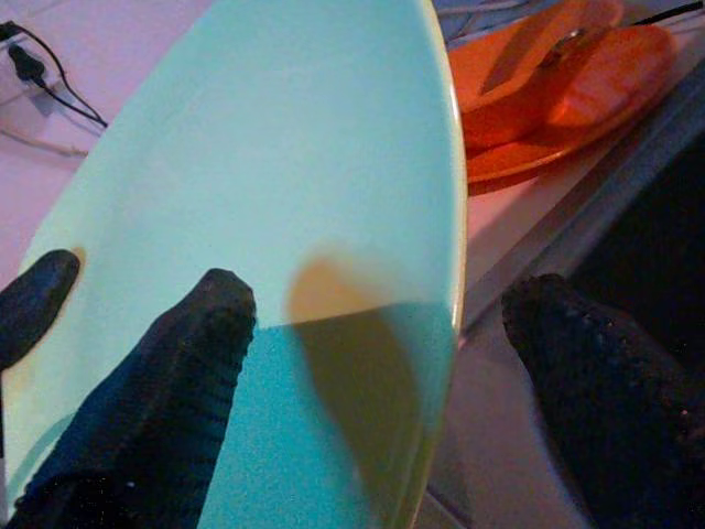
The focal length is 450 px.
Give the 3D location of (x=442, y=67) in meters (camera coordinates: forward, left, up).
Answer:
(0.089, -0.018, 0.038)

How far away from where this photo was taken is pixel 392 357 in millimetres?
86

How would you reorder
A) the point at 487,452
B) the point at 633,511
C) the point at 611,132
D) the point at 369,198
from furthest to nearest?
the point at 611,132, the point at 487,452, the point at 369,198, the point at 633,511

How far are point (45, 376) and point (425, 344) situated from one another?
0.179 metres

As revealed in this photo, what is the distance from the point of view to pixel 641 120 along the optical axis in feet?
0.933

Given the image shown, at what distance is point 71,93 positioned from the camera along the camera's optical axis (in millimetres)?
524

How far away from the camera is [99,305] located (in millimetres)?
194

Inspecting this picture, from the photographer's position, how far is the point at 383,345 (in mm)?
89

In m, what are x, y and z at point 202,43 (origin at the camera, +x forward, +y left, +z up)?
(0.182, 0.063, 0.088)

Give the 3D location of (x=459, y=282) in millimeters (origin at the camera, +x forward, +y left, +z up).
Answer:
(82, -20, -5)

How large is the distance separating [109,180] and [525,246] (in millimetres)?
218

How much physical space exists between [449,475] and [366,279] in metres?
0.095

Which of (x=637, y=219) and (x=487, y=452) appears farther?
(x=637, y=219)

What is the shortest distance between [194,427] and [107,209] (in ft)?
0.581

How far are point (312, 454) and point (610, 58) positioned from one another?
0.355m

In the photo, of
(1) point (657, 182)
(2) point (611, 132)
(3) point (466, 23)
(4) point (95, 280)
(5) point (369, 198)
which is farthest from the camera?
(3) point (466, 23)

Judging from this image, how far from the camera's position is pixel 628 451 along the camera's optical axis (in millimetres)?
64

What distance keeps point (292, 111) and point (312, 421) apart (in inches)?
3.72

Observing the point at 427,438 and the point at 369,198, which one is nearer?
the point at 427,438

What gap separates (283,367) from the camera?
0.110m

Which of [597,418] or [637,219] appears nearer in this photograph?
[597,418]

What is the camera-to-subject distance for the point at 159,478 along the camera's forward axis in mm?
60

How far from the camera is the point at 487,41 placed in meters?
0.414
